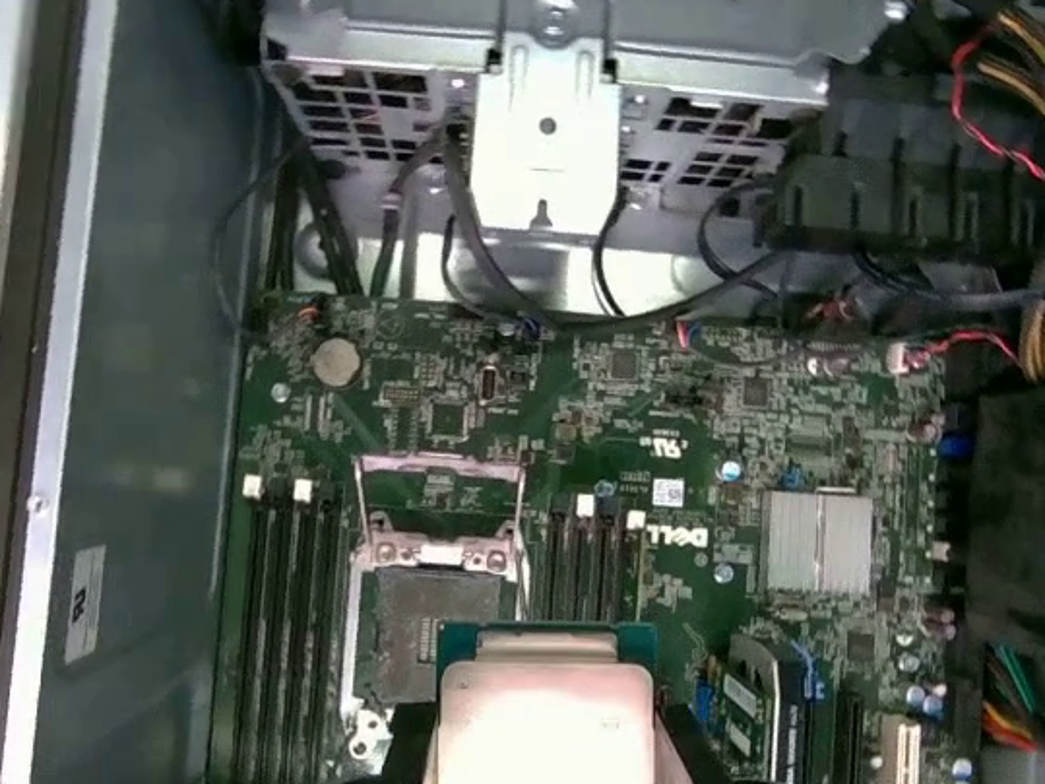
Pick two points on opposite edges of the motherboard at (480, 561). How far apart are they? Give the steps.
Actual size ≈ 30.2 cm
Edge pixels: (227, 549), (933, 585)
Apparent size = √((933 − 227)² + (585 − 549)²) = 707 px
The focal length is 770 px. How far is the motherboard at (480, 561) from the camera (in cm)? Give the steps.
Depth = focal length × actual size / apparent size = 770 × 30.2 / 707 = 32.9 cm
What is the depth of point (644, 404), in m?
0.332
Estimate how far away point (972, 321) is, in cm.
31.0
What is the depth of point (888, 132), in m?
0.262
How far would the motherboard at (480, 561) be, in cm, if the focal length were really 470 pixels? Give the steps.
Depth = focal length × actual size / apparent size = 470 × 30.2 / 707 = 20.1 cm
